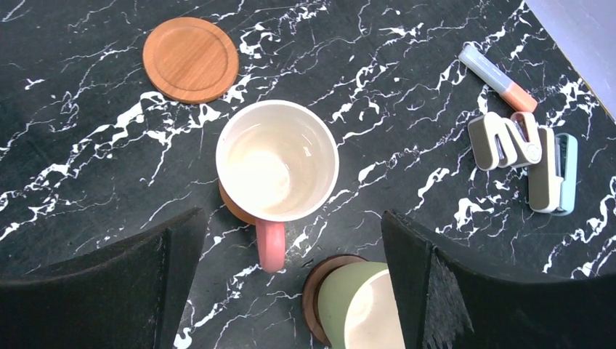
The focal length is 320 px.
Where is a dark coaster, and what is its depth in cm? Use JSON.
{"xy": [336, 261], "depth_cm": 31.1}
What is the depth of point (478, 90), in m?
0.40
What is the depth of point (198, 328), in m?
0.28
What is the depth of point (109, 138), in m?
0.28
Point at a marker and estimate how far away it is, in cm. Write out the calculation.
Pixel: (512, 92)
Endpoints: (463, 49), (532, 111)
Span in pixels = √((532 - 463)² + (111 - 49)²) = 93 px
Physical span ≈ 11.7 cm
Distance from the camera = focal length × physical span / span in pixels = 320 × 11.7 / 93 = 40.3 cm
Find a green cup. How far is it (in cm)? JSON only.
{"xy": [356, 283], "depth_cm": 22.3}
